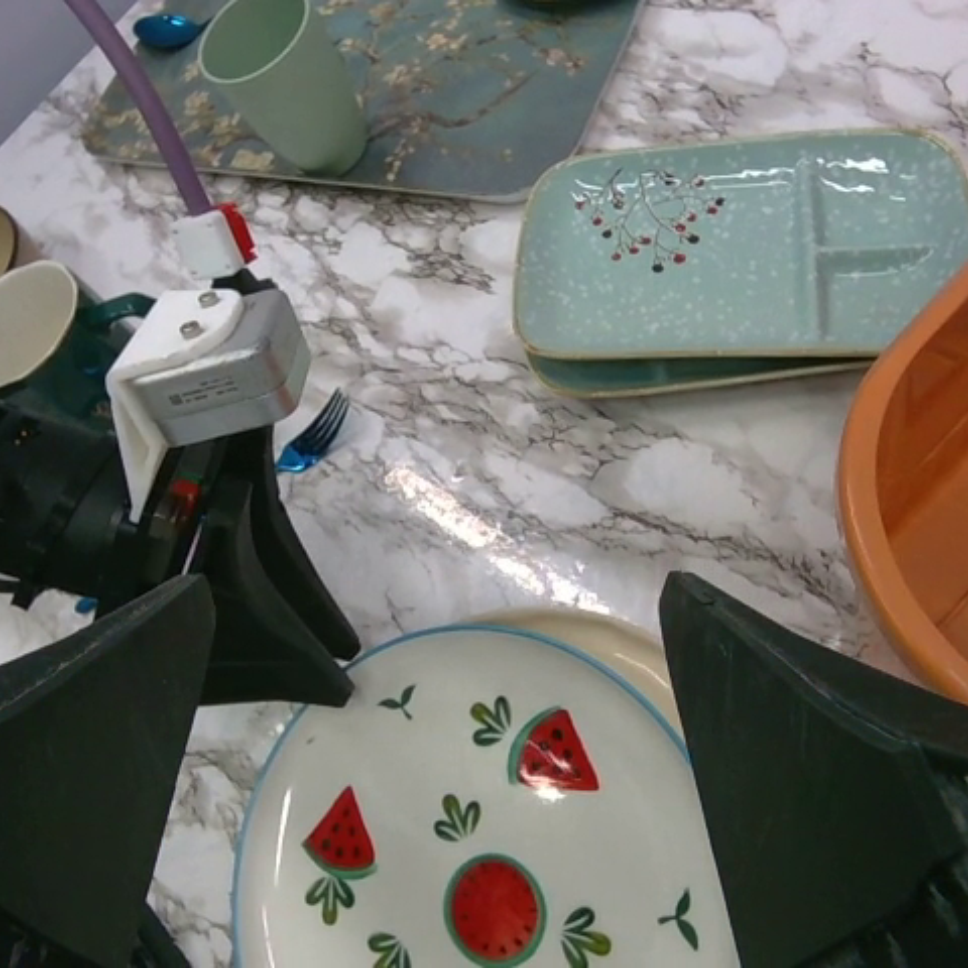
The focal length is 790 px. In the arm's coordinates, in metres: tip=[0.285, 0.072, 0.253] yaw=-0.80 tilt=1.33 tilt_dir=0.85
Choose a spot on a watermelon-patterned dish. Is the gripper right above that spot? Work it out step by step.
Watermelon-patterned dish: pixel (493, 811)
Spot straight below the gripper: (591, 733)
Error right in the image ≈ -0.042 m
Error up in the image ≈ -0.026 m
Image right, in the arm's axes = (cos(yaw), sin(yaw)) = (cos(-0.80), sin(-0.80)) = (0.697, -0.717)
Image up, in the arm's axes = (-sin(yaw), cos(yaw)) = (0.717, 0.697)
Move = error right × image right + error up × image up = -0.042 × (0.697, -0.717) + (-0.026) × (0.717, 0.697) = (-0.048, 0.012) m
New position = tip + move = (0.285, 0.072) + (-0.048, 0.012) = (0.237, 0.084) m
Distance to move = √((-0.048)² + 0.012²) = 0.049 m
Lined up (within 0.02 m)? 0.049 ≥ 0.02, so no
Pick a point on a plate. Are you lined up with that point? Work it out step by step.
Plate: pixel (797, 243)
Spot straight below the gripper: (591, 733)
Error right in the image ≈ 0.120 m
Error up in the image ≈ 0.237 m
Image right, in the arm's axes = (cos(yaw), sin(yaw)) = (cos(-0.80), sin(-0.80)) = (0.697, -0.717)
Image up, in the arm's axes = (-sin(yaw), cos(yaw)) = (0.717, 0.697)
Move = error right × image right + error up × image up = 0.120 × (0.697, -0.717) + 0.237 × (0.717, 0.697) = (0.254, 0.079) m
New position = tip + move = (0.285, 0.072) + (0.254, 0.079) = (0.539, 0.151) m
Distance to move = √(0.254² + 0.079²) = 0.266 m
Lined up (within 0.02 m)? 0.266 ≥ 0.02, so no
